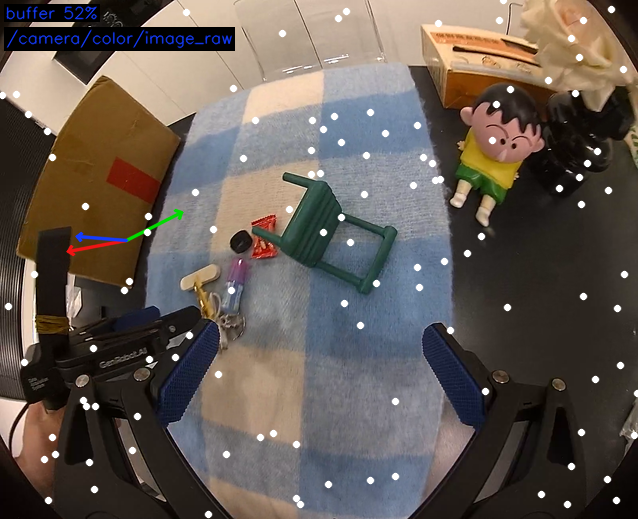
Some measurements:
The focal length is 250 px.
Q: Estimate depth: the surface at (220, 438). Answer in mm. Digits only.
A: 208
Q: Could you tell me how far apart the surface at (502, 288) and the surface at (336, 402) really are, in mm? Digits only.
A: 182
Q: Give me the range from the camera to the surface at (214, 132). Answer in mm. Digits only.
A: 335
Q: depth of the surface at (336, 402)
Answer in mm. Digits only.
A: 191
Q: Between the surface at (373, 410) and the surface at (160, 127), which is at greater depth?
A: surface at (160, 127)
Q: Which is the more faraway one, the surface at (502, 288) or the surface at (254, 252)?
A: surface at (254, 252)
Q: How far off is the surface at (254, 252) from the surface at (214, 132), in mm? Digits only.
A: 237
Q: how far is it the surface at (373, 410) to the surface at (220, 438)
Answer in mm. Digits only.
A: 184
